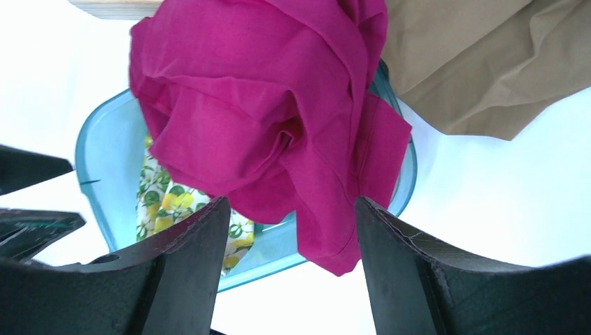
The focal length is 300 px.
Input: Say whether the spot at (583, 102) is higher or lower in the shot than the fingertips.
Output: Higher.
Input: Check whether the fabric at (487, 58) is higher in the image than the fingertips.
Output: Yes.
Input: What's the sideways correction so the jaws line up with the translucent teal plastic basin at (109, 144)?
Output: 23.3 cm left.
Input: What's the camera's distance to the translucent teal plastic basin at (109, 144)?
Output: 38.2 cm.
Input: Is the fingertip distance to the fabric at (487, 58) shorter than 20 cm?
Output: No.
